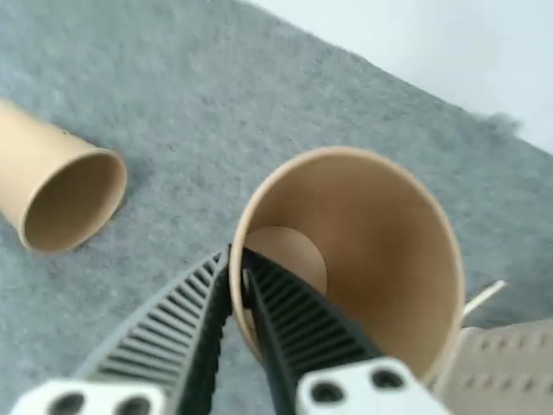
depth to the spot at pixel (524,297): 319 millimetres
measured depth of the spot at pixel (358,350): 88 millimetres
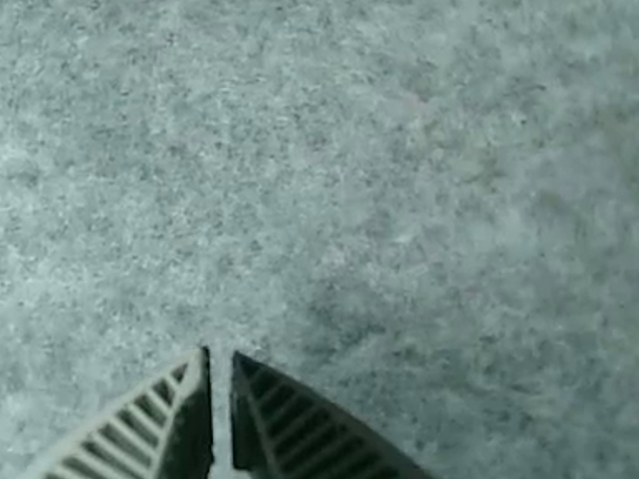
depth to the spot at pixel (388,303): 169 millimetres
measured depth of the spot at pixel (115,125): 180 millimetres
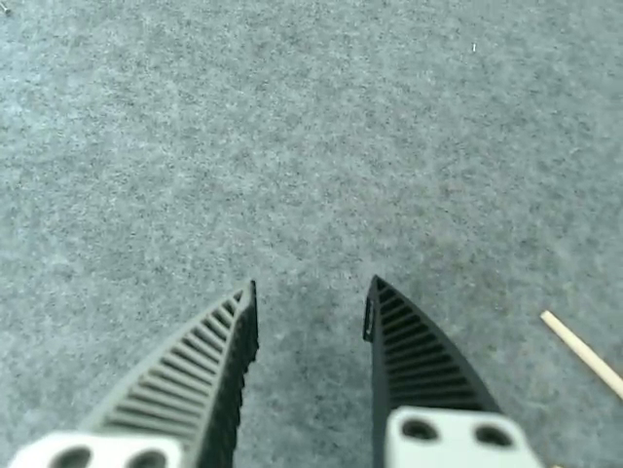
depth to the spot at pixel (349,363): 179 millimetres
measured depth of the spot at pixel (181,88): 217 millimetres
